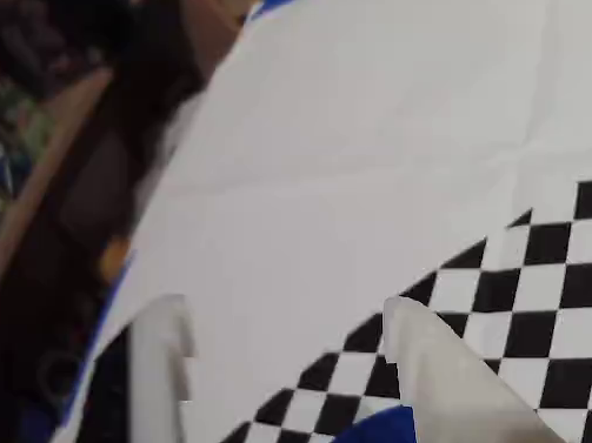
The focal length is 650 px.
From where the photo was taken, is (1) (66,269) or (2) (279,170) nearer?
(2) (279,170)

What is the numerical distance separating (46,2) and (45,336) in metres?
0.54

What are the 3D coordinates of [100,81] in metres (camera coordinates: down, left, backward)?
(-0.205, 0.291, -0.898)

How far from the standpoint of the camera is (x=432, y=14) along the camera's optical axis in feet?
1.31

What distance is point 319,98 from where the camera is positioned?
42.6 cm

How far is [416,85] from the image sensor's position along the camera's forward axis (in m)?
0.37

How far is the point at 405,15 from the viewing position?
42.0 centimetres

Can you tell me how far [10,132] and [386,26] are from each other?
24.63 inches

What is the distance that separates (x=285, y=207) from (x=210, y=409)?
127 mm

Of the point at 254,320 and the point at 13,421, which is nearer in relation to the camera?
the point at 254,320

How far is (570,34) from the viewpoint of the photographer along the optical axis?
0.31 meters

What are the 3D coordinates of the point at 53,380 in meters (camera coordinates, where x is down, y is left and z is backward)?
(0.267, 0.410, -0.979)

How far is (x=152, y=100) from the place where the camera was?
1.18m

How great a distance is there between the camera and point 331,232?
0.34 m

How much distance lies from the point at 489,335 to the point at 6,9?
856mm

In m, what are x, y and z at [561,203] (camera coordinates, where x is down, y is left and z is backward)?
(-0.007, -0.113, -0.257)

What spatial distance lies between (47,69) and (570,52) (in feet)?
2.65

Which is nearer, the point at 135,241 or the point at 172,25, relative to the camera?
the point at 135,241

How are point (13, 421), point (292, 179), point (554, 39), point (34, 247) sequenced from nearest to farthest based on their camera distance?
point (554, 39), point (292, 179), point (13, 421), point (34, 247)

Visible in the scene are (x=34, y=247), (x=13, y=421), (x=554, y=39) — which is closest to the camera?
(x=554, y=39)

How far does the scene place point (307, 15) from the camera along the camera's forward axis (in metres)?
0.51

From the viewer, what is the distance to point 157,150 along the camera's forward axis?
1149mm

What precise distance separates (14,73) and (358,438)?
0.86 metres
